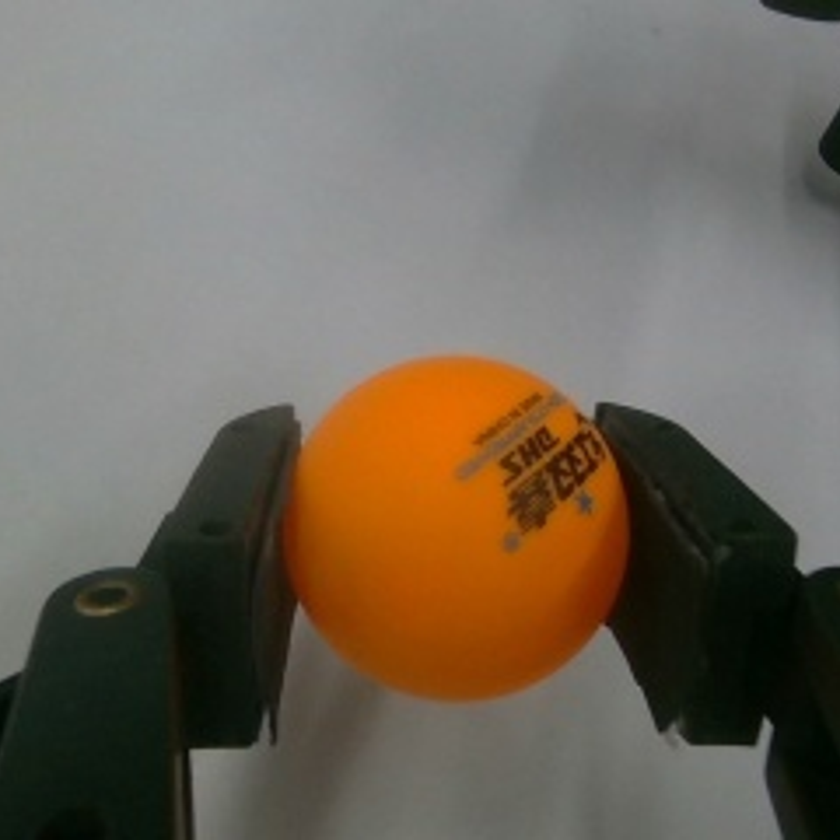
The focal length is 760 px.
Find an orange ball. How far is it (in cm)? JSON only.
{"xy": [456, 523], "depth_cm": 6.4}
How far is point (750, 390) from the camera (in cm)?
19.0
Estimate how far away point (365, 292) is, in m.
0.185
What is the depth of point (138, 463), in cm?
14.9
